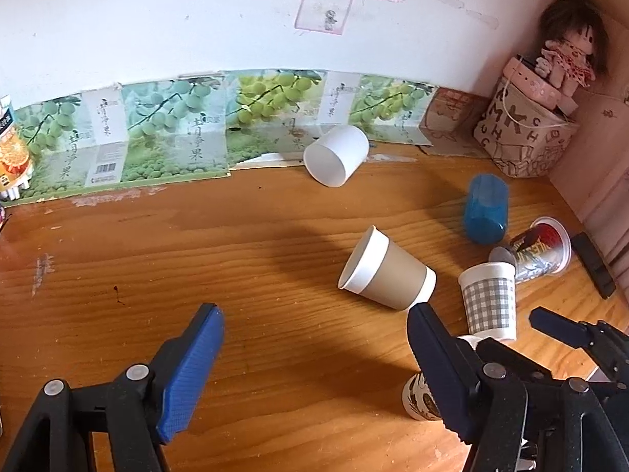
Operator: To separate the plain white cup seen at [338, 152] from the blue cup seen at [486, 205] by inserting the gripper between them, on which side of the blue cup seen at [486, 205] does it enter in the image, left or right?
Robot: left
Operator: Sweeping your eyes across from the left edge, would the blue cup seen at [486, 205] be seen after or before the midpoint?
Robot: after
